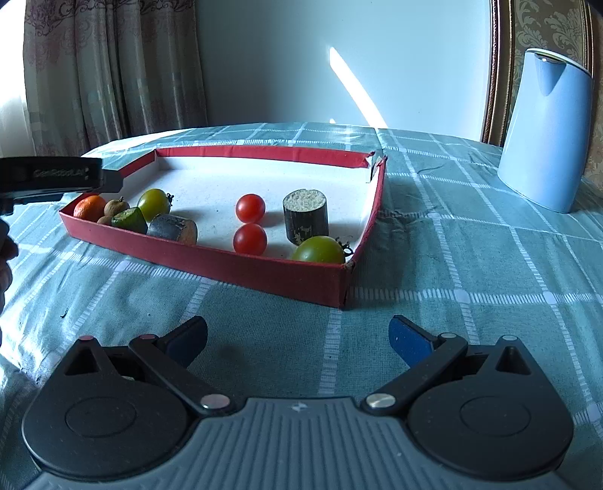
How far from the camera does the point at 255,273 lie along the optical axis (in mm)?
170

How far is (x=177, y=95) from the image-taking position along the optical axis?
1039mm

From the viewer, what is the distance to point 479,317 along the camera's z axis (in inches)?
6.09

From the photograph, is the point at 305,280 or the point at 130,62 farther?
the point at 130,62

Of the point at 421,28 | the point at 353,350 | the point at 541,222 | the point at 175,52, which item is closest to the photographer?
the point at 353,350

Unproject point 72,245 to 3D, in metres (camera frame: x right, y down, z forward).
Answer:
(-0.247, -0.007, 0.236)

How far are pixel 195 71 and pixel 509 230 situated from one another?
4.465ft

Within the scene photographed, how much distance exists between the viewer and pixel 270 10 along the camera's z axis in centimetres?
81.7

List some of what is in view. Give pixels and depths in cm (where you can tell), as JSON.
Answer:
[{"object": "shallow cardboard tray", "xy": [241, 270], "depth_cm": 17.1}, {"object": "tabletop", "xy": [471, 271], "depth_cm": 18.9}, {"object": "dark cylinder", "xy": [305, 217], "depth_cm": 20.1}, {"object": "smooth pale-blue jug", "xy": [547, 132]}]

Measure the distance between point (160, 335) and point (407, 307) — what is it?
156 mm

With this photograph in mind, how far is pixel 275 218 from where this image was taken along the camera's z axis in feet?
0.827

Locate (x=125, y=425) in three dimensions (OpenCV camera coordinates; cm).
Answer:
(-3.6, 3.6, 4.2)

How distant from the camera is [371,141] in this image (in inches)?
17.78

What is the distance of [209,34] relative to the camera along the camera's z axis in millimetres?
951

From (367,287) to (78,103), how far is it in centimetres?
105.6

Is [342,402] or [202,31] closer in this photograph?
[342,402]

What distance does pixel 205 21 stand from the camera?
913 millimetres

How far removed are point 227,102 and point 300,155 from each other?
3.492 ft
